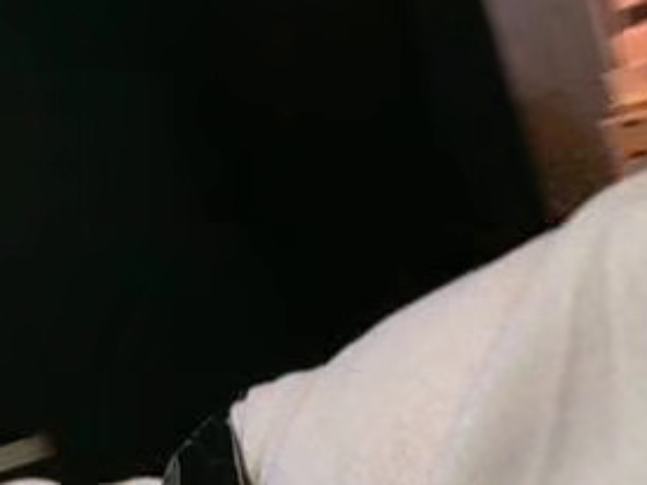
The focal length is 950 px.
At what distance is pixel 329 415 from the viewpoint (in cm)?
9.1

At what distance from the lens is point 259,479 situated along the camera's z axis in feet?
0.304

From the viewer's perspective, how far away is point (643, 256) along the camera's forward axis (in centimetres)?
7.4

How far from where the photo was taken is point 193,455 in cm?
9.4

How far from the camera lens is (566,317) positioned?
7.3 centimetres

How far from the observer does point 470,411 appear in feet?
0.231

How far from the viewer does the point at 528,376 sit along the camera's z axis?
71mm

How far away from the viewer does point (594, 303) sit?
7.3 cm

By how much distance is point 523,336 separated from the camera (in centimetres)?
7.3
